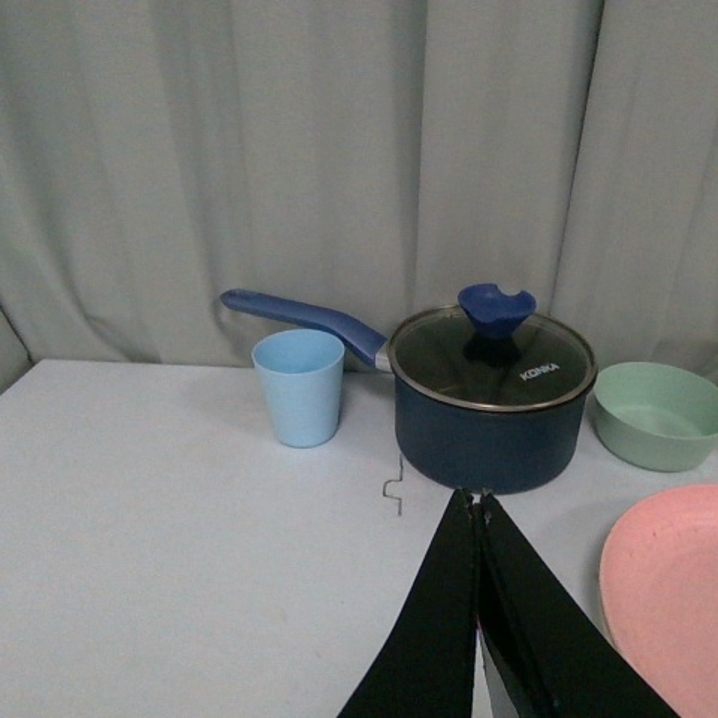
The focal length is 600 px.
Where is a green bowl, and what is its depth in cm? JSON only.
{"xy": [661, 418], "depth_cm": 57.4}
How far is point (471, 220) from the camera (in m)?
0.518
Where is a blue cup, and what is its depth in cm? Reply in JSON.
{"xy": [308, 422], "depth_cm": 51.1}
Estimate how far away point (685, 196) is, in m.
0.496
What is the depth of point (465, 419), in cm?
44.3
